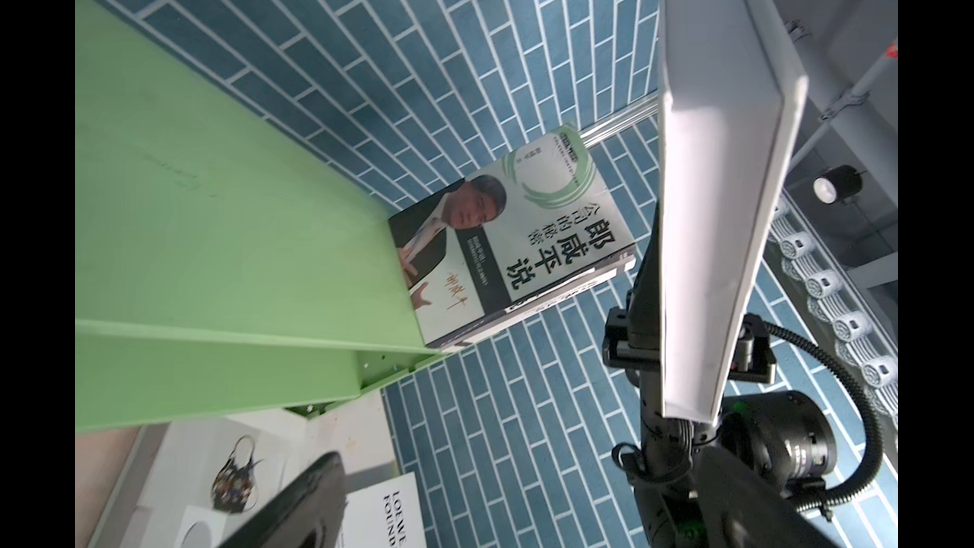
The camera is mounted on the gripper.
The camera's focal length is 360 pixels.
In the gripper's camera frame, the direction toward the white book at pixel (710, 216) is up.
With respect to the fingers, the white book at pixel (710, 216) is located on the right.
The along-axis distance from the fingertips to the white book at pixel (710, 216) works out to 2.8 centimetres.
